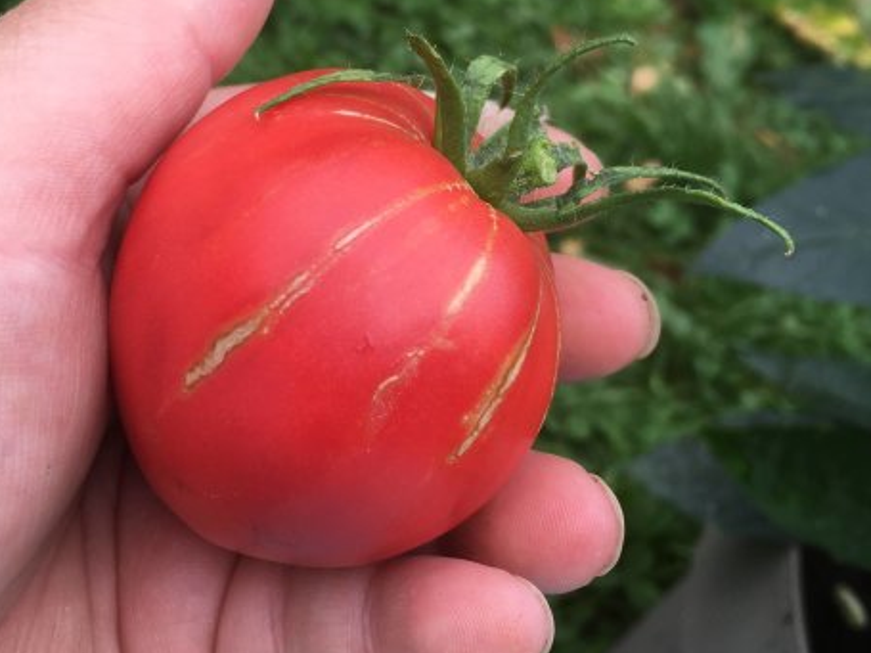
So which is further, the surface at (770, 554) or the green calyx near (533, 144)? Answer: the surface at (770, 554)
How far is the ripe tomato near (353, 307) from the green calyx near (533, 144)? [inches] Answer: 1.3 in
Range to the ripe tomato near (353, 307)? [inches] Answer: 10.2 in
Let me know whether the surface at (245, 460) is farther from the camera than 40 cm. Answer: no
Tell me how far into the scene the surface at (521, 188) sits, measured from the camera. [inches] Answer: 10.7 in
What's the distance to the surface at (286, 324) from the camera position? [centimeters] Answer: 26.0 cm
